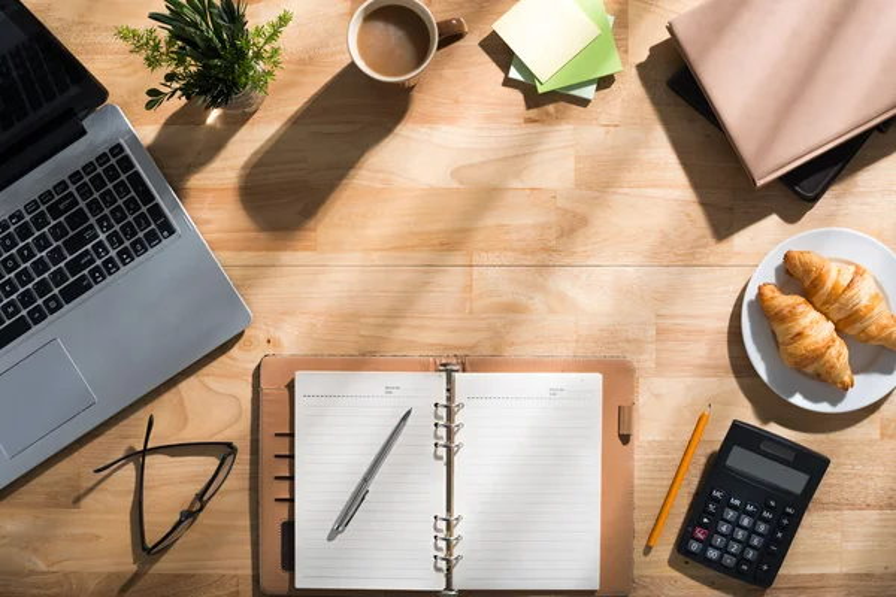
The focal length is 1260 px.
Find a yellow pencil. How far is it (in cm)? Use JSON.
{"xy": [678, 478], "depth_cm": 122.7}
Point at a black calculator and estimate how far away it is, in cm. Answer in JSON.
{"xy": [751, 505], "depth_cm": 121.7}
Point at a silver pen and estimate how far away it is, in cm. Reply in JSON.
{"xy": [369, 478], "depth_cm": 122.0}
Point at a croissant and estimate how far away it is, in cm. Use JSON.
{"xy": [807, 338], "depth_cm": 117.5}
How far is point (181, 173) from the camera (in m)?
1.240
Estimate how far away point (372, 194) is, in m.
1.238
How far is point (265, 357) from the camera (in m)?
1.235
